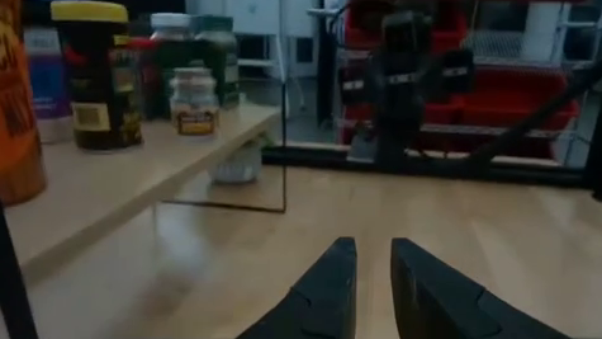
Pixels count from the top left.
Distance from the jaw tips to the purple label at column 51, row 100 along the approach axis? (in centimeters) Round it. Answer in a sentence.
Only counting the approach direction, the purple label at column 51, row 100 is forward of the fingertip plane by 23 cm.
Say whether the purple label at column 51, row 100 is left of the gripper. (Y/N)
Y
